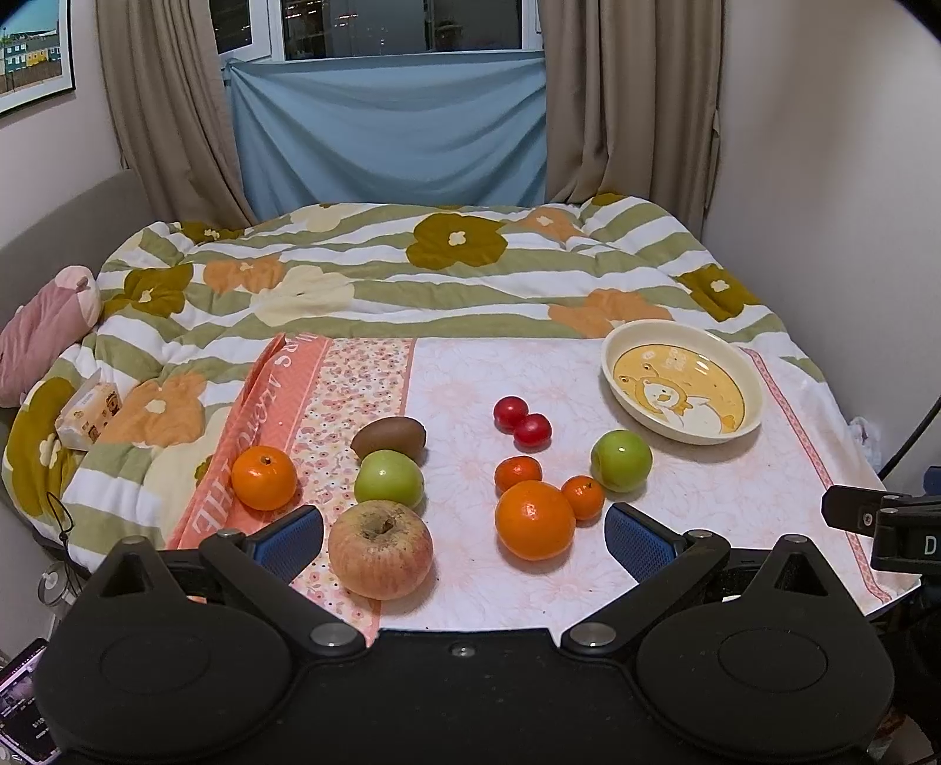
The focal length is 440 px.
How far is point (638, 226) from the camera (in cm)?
111.6
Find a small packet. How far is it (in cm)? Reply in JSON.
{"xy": [89, 410], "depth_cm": 58.9}
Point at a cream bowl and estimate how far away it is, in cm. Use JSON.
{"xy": [681, 410], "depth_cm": 42.2}
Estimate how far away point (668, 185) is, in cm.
130.7
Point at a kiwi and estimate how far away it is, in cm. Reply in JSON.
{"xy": [400, 434], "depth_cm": 36.2}
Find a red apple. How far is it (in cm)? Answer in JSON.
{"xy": [380, 551], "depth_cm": 26.1}
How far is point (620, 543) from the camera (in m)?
0.128
